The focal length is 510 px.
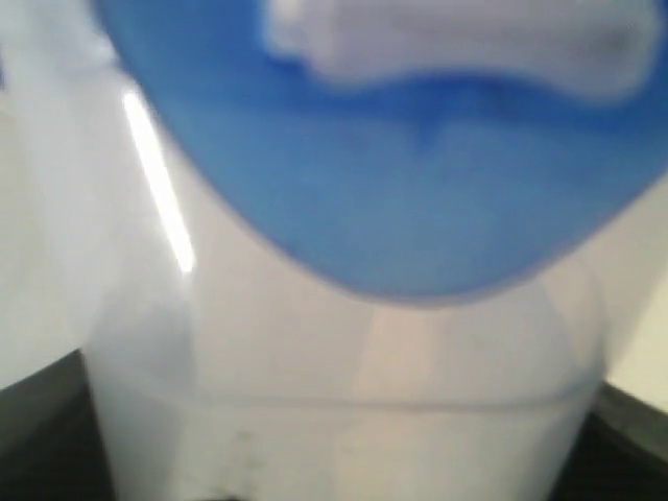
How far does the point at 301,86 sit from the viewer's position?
0.857 ft

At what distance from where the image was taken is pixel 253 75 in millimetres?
261

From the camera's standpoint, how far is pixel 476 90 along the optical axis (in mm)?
266

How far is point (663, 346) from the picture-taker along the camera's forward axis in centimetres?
23.8

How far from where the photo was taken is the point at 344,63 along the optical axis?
262 mm

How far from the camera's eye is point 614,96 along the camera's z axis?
0.875 ft

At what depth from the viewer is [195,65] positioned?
0.853 ft

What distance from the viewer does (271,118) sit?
0.256m
